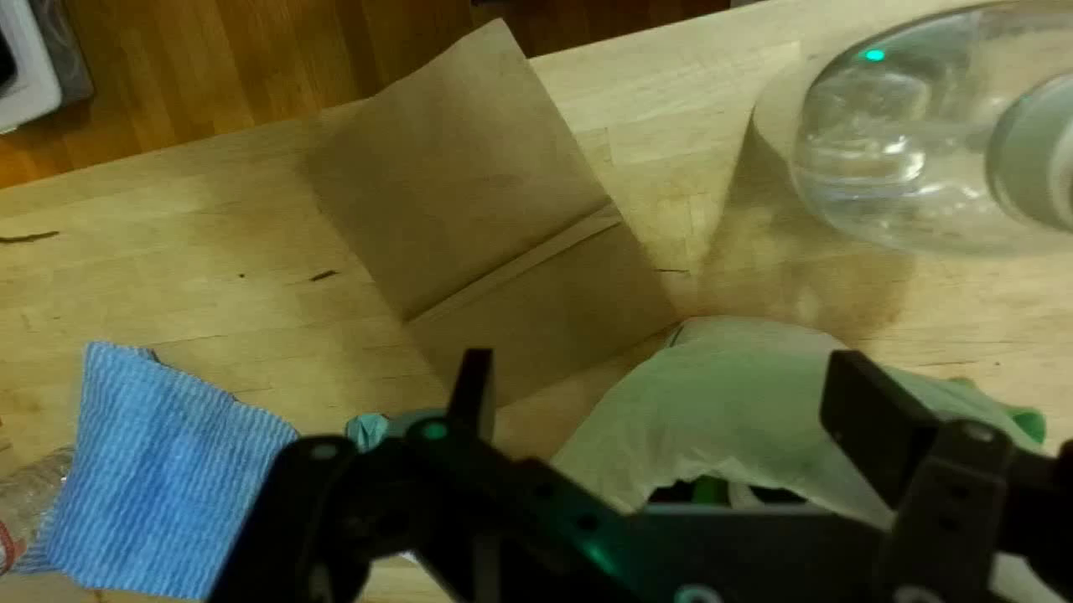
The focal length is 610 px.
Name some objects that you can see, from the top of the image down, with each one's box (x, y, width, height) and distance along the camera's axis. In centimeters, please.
1. brown paper bag: [310, 21, 365, 380]; 38.0 cm
2. blue cloth: [17, 343, 281, 256]; 47.6 cm
3. clear plastic bottle: [0, 447, 73, 128]; 46.8 cm

